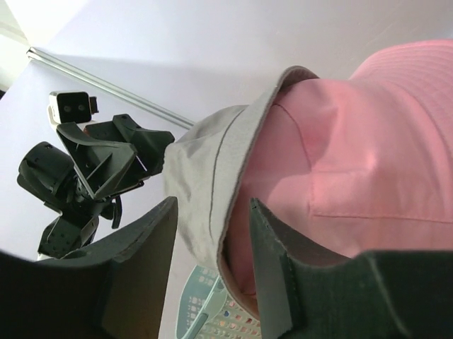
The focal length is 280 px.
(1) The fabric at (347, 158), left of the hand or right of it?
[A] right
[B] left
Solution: A
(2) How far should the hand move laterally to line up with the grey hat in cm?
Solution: 0.6 centimetres to the left
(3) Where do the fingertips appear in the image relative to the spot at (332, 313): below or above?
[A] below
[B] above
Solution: B
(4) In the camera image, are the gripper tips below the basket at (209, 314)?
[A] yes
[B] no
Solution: B
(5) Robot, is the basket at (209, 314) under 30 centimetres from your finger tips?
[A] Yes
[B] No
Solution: B
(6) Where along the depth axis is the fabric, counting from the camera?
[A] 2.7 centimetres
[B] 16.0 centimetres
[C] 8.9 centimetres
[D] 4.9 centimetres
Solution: B
